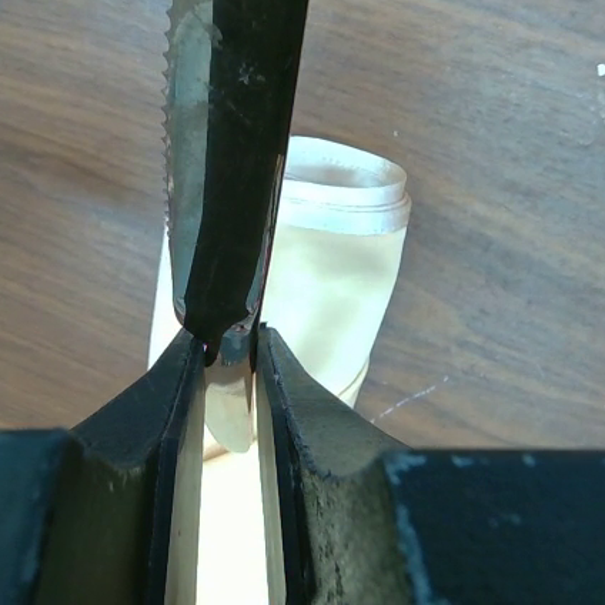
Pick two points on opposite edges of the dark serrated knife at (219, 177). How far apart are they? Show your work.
True size ≈ 1.9 cm
Opposite edges: (167, 171), (278, 185)
Size in pixels = sqrt((278 - 167)^2 + (185 - 171)^2) = 112 px
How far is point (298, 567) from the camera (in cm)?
6.5
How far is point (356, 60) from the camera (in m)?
0.202
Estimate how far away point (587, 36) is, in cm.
18.3
